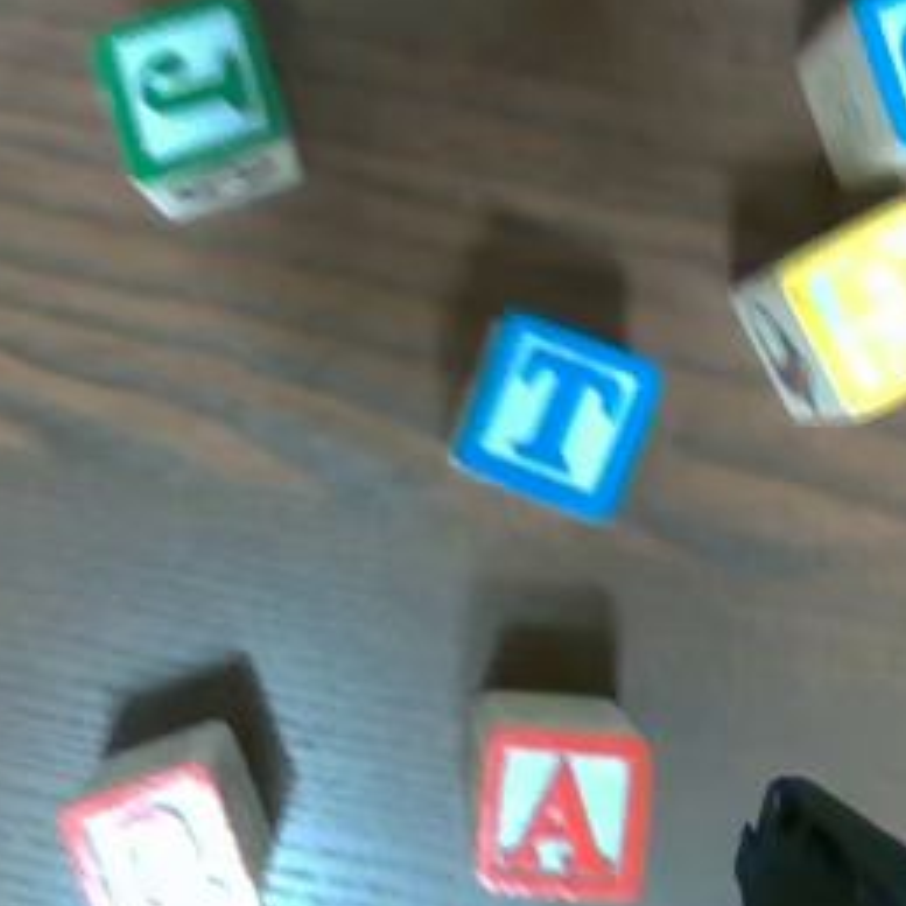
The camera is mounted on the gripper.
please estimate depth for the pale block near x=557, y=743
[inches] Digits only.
8
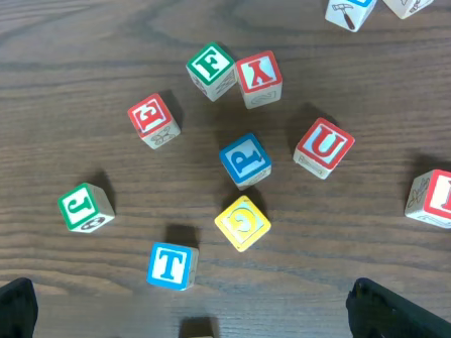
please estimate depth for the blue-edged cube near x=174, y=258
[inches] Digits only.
9
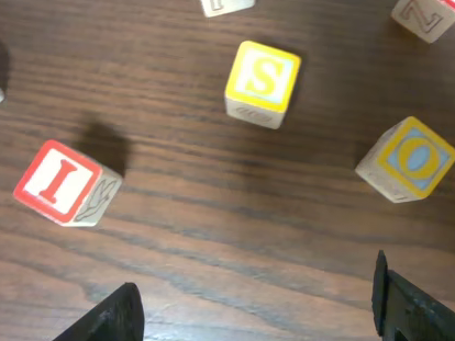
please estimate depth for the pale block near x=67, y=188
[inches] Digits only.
6
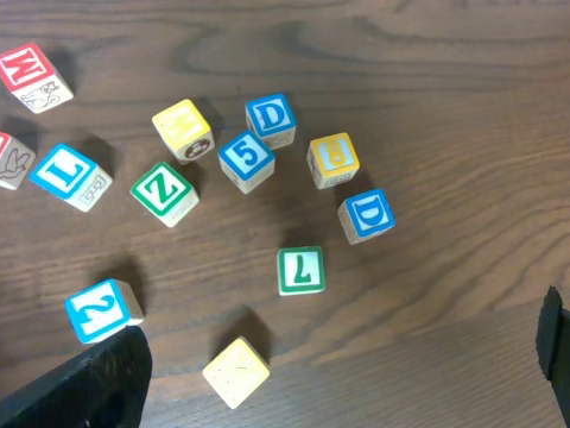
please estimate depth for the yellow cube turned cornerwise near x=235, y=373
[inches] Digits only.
9
